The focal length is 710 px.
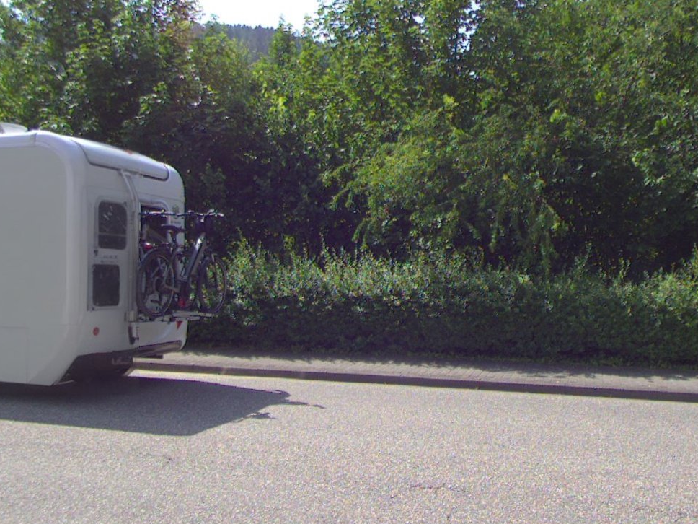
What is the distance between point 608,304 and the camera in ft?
31.3

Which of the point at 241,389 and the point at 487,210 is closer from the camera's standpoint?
the point at 241,389

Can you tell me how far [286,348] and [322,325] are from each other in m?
0.66

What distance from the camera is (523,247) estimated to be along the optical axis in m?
10.4

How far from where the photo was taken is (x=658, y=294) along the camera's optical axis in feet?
31.0

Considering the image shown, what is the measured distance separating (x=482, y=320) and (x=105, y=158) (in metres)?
5.60

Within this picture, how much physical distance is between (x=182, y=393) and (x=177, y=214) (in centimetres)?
190

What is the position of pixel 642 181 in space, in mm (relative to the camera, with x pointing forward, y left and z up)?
(11724, -4780, 1255)

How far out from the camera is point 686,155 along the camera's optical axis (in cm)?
1102

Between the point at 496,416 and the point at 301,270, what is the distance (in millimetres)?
5097

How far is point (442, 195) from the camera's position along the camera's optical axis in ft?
38.8

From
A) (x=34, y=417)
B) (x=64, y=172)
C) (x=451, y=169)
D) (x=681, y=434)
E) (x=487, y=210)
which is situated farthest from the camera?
(x=451, y=169)

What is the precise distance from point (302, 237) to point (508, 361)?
561 cm

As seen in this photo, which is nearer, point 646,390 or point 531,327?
point 646,390

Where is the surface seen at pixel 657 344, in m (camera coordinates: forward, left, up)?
(9.37, -4.07, -1.05)

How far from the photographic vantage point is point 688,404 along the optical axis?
24.1 feet

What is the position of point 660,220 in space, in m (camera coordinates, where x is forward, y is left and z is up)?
(11.98, -5.20, 0.66)

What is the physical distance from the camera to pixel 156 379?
28.0ft

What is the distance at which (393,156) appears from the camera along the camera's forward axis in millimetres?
10802

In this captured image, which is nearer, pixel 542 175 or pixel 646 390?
pixel 646 390

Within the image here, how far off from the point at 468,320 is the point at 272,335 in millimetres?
3165

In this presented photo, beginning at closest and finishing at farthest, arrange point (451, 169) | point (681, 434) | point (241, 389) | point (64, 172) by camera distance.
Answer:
point (681, 434) < point (64, 172) < point (241, 389) < point (451, 169)

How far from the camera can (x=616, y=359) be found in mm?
9570
